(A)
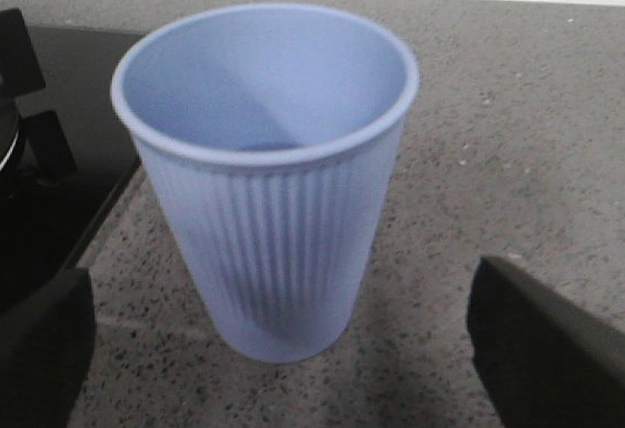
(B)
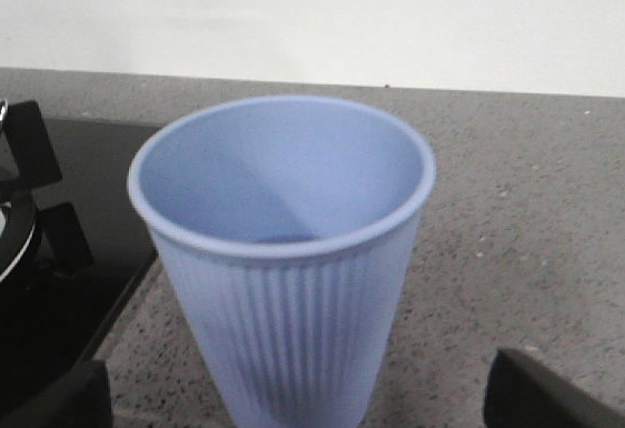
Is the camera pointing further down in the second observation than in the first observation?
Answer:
no
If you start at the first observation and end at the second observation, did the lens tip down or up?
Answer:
up
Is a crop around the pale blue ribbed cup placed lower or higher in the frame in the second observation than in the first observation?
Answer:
lower
